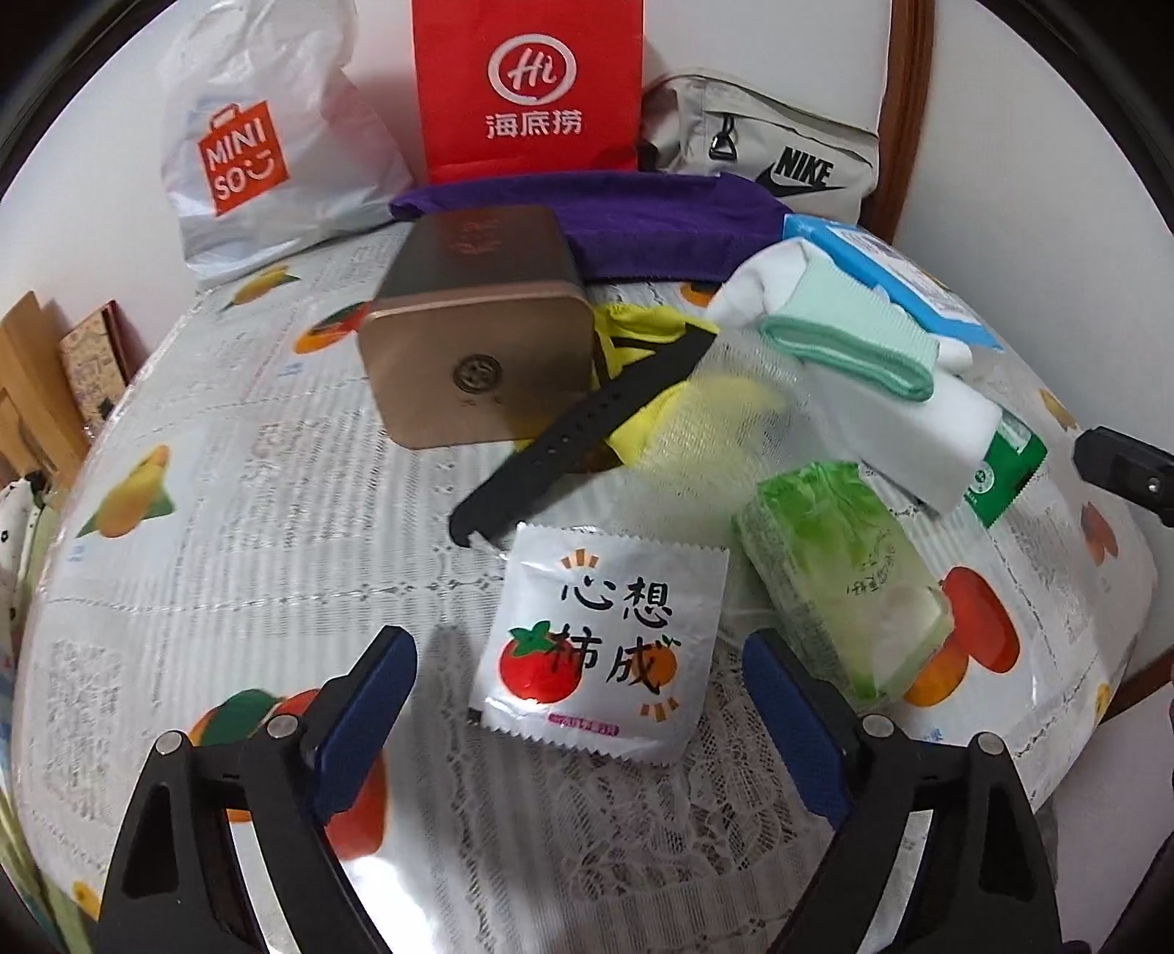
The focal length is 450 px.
Sweeping across the picture rightward, which of the white crinkled persimmon-print packet seen at (x=596, y=657) or the green-and-white soft tissue packet seen at (x=862, y=607) gets touched first?
[A] the white crinkled persimmon-print packet
[B] the green-and-white soft tissue packet

A

Measuring sideways from the green-and-white soft tissue packet seen at (x=862, y=607), which edge of the frame, right or left, could a ruler reach in the shortest distance?
[A] right
[B] left

A

